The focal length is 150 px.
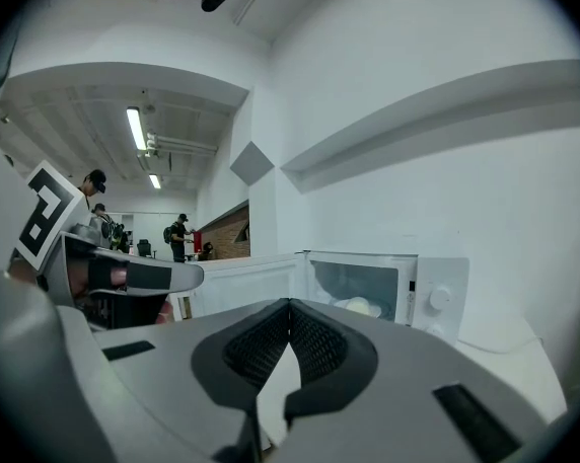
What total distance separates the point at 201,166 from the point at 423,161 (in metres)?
4.390

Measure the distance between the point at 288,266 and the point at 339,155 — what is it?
61.3 centimetres

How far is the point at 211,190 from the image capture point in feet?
8.913

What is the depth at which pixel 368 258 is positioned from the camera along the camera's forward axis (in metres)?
0.343

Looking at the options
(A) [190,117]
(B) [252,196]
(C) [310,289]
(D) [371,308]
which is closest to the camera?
(D) [371,308]

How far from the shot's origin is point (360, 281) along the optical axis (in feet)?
2.005

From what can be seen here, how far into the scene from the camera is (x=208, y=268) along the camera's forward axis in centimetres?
34.0

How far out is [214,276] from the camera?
0.347 m

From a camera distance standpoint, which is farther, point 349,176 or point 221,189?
point 221,189

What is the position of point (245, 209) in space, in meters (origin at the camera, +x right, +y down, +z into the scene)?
(-0.492, -0.245, 1.658)

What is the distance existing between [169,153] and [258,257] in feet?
12.506

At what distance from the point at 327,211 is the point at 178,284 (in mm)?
754

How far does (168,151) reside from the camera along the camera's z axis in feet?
7.713

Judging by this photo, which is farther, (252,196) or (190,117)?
(190,117)

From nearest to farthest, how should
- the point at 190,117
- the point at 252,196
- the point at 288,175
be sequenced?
the point at 288,175, the point at 252,196, the point at 190,117

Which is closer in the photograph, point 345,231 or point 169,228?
point 345,231

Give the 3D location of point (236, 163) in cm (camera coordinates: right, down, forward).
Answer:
(-38.0, -47.7, 99.5)

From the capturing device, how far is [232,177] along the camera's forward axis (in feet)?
5.600

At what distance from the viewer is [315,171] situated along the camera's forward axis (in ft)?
2.762

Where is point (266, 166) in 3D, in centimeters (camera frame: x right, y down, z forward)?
(-14.9, -39.8, 88.8)

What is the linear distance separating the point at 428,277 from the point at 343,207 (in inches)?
21.31

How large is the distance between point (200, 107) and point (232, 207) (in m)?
1.826

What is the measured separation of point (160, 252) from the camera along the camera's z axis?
13.856ft
